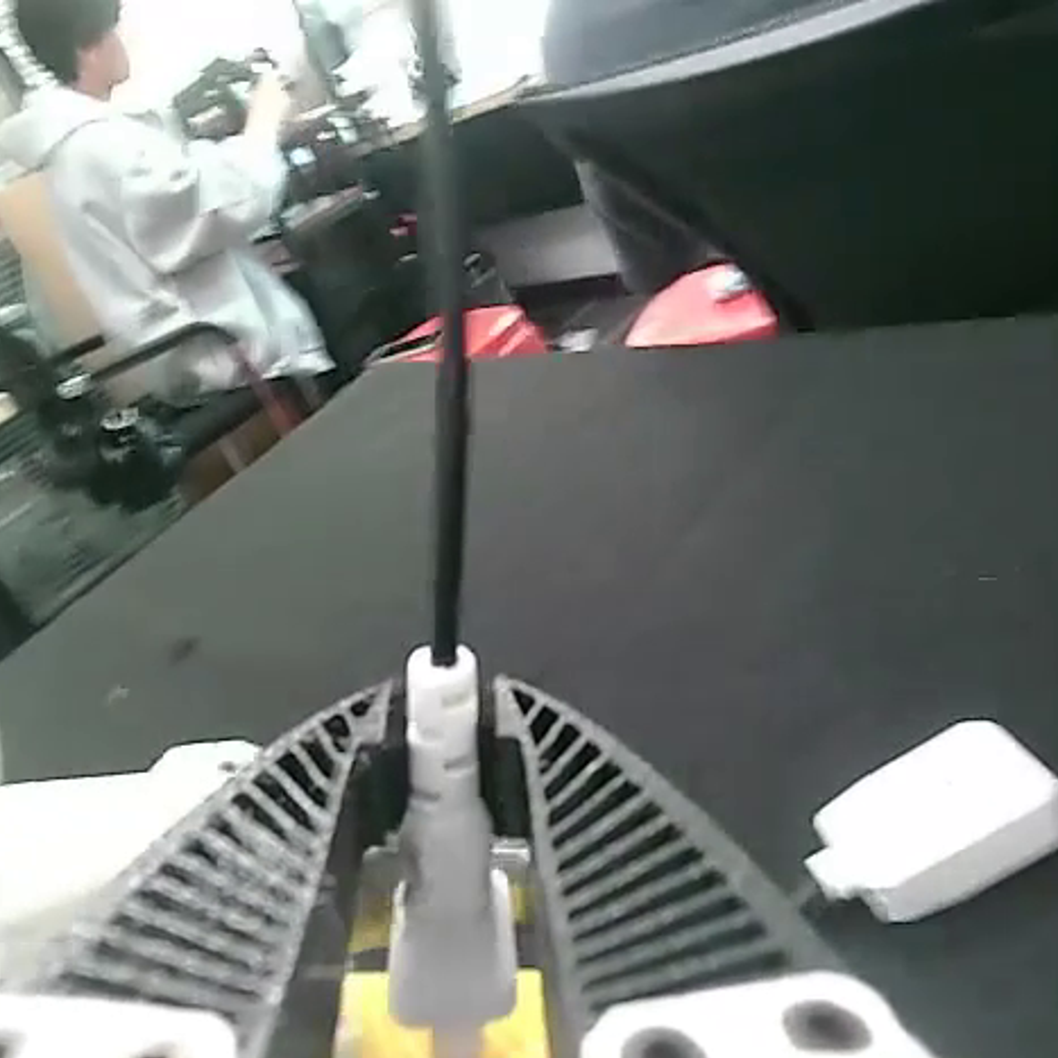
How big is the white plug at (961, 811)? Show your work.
Actual size ≈ 6.0 cm
Edge pixels: (823, 890), (1044, 765)
Size in the image = √((1044 − 823)² + (890 − 765)²) = 254 px
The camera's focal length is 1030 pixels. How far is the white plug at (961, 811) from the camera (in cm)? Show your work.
Depth = focal length × actual size ÷ size in the image = 1030 × 6.0 ÷ 254 = 24.3 cm
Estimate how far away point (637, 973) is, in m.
0.083
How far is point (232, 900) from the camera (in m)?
0.089
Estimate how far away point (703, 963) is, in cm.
8.2
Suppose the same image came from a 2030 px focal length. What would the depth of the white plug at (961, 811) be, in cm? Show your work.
Depth = focal length × actual size ÷ size in the image = 2030 × 6.0 ÷ 254 = 48.0 cm
